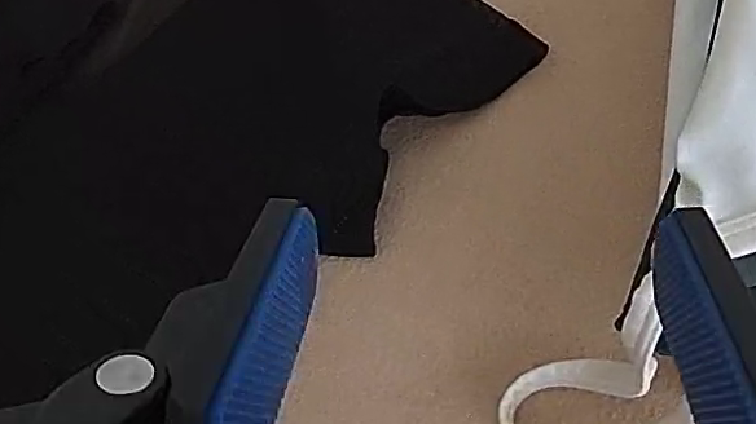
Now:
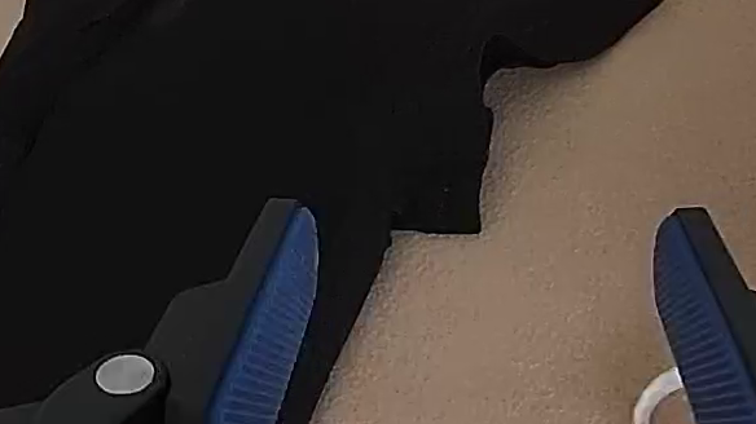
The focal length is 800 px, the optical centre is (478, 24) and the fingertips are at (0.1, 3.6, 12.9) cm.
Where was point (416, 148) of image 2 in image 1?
[319, 183]
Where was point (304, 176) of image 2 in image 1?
[227, 206]
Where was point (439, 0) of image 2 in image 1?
[347, 55]
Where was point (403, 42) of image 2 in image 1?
[314, 90]
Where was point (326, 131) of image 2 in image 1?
[245, 166]
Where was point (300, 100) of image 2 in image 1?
[223, 138]
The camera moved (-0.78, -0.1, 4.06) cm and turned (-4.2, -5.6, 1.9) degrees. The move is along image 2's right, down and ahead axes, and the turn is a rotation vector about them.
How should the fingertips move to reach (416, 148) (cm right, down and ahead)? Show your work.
Match in image 1: (319, 183)
Lens distortion: too large to triangulate
Estimated depth ≈ 24.7 cm
Right of the camera = (x − centre x) × depth / focal length = (416 − 478) × 24.7 / 800 = -1.9 cm
Down from the camera = (y − centre y) × depth / focal length = (148 − 24) × 24.7 / 800 = 3.8 cm
Offset = (right, down, depth) − fingertips = (-1.9, 3.8, 24.7) − (0.1, 3.6, 12.9) = (-2.0, 0.2, 11.8) cm
Between the fingers? no
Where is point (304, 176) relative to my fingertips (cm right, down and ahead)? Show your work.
Match in image 1: (227, 206)
Lens distortion: too large to triangulate
Estimated depth ≈ 26.3 cm
Right of the camera ≈ -5.9 cm
Down from the camera ≈ 5.2 cm
Offset = (right, down, depth) − fingertips = (-5.9, 5.2, 26.3) − (0.1, 3.6, 12.9) = (-6.0, 1.6, 13.4) cm
Between the fingers? no
